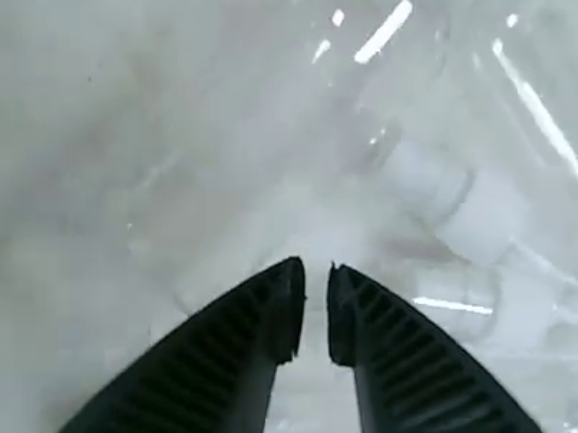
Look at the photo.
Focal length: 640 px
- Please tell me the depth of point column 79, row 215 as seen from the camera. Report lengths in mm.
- Approx. 164 millimetres.
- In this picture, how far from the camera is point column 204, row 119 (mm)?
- Approx. 173 millimetres.
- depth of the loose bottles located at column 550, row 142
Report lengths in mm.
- Approx. 200 millimetres.
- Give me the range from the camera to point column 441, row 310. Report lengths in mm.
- Approx. 184 millimetres.
